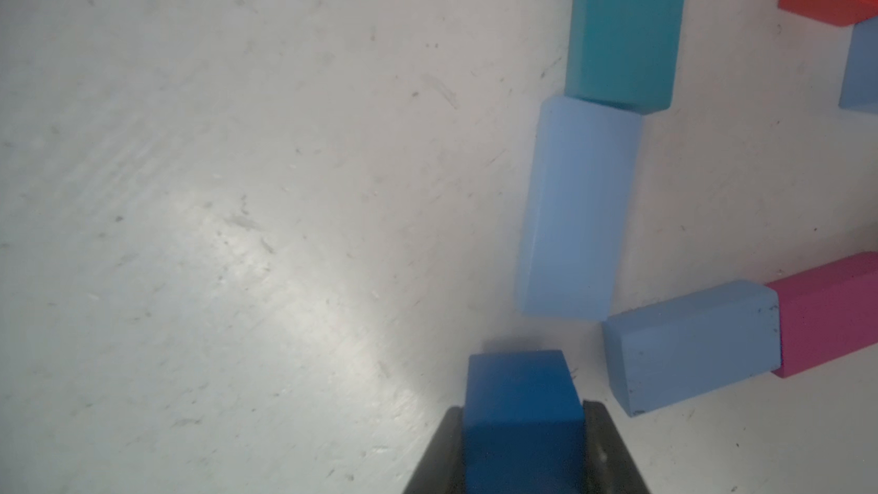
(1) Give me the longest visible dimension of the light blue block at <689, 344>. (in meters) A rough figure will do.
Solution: 0.06
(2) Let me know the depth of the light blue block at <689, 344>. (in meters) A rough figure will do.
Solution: 0.11
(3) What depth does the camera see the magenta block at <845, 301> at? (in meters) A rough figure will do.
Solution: 0.12
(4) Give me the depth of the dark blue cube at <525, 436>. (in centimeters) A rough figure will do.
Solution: 8
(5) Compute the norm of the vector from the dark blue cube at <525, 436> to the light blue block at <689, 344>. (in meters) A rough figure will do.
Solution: 0.06
